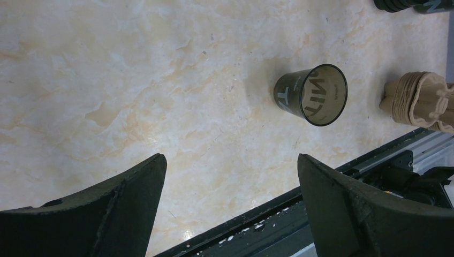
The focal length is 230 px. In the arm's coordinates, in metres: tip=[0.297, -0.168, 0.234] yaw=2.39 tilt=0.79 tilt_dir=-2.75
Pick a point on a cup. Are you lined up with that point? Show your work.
Cup: at (311, 90)
Spot straight below the gripper: (175, 119)
Error right in the picture ≈ 0.230 m
Error up in the picture ≈ 0.042 m
Picture right, in the arm's axes = (cos(yaw), sin(yaw)) = (cos(2.39), sin(2.39)) = (-0.731, 0.683)
Picture up, in the arm's axes = (-sin(yaw), cos(yaw)) = (-0.683, -0.731)
Move = error right * picture right + error up * picture up = 0.230 * (-0.731, 0.683) + 0.042 * (-0.683, -0.731) = (-0.197, 0.126) m
New position = tip + move = (0.297, -0.168) + (-0.197, 0.126) = (0.100, -0.042) m
Distance to move = sqrt((-0.197)^2 + 0.126^2) = 0.234 m
Lined up (within 0.02 m)? 0.234 >= 0.02, so no
